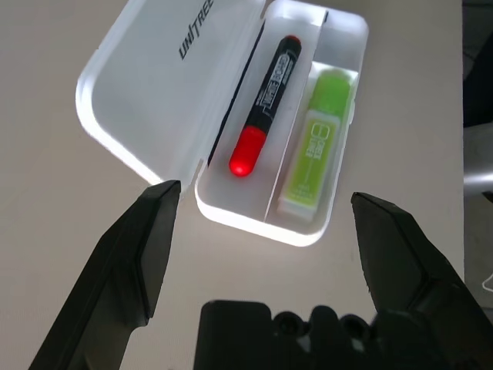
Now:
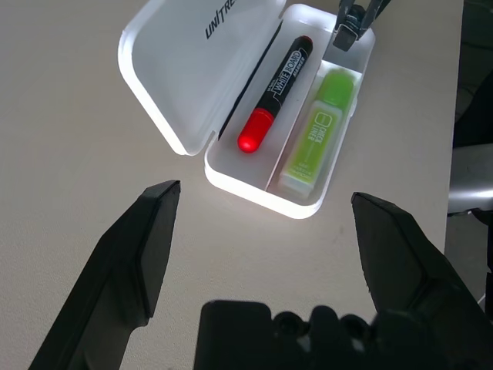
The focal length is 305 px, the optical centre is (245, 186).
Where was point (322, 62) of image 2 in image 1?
[313, 63]
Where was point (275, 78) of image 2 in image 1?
[263, 88]
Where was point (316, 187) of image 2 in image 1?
[320, 210]
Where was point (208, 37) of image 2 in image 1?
[183, 57]
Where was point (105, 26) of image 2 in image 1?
[73, 47]
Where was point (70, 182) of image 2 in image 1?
[52, 231]
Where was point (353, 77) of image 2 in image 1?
[349, 77]
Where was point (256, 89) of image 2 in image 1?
[243, 103]
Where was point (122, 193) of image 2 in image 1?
hidden
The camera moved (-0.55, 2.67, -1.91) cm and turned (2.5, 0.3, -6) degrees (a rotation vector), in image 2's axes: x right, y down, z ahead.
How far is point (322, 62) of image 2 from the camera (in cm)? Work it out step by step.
Same point in image 1: (313, 63)
Lens distortion: small
Without the rotation = (313, 63) rotated by (-2.5, -0.3, 6) degrees = (322, 86)
Parallax in y = 86 − 62 = 24 px
Pixels from centre = 86 − 186 = -100 px
Depth = (focal length × move down − pixels from centre × move ahead) / parallax = (305 × 2.67 − (-100) × (-1.91)) / 24 = (814.35 − 191) / 24 = 623.35 / 24 = 26.0 cm
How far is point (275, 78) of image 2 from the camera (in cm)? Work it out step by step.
Same point in image 1: (263, 88)
Lens distortion: small
Without the rotation = (263, 88) rotated by (-2.5, -0.3, 6) degrees = (271, 105)
Parallax in y = 105 − 78 = 27 px
Pixels from centre = 105 − 186 = -81 px
Depth = (focal length × move down − pixels from centre × move ahead) / parallax = (305 × 2.67 − (-81) × (-1.91)) / 27 = (814.35 − 154.71) / 27 = 659.64 / 27 = 24.4 cm
